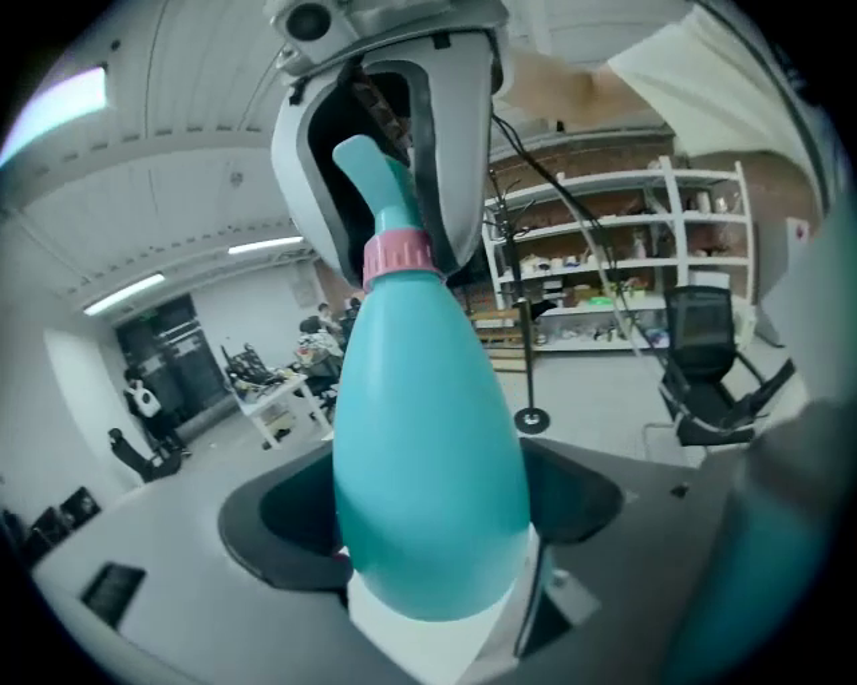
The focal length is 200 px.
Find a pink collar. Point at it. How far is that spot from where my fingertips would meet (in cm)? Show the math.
Where the fingertips would meet: at (440, 434), depth ≈ 11.0 cm
Pink collar: at (401, 250), depth ≈ 6.3 cm
Ahead = object depth - fingertip depth = 6.3 - 11.0 = -4.7 cm
Right of the fingertips ≈ -1.7 cm
Down from the fingertips ≈ -8.4 cm
Total distance = √(ahead² + right² + down²) = √((-4.7)² + (-1.7)² + (-8.4)²) = 9.8 cm
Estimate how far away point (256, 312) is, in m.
3.92
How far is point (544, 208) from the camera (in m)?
2.11
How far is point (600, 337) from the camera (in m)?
2.10
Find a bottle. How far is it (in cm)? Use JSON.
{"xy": [429, 443], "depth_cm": 4.8}
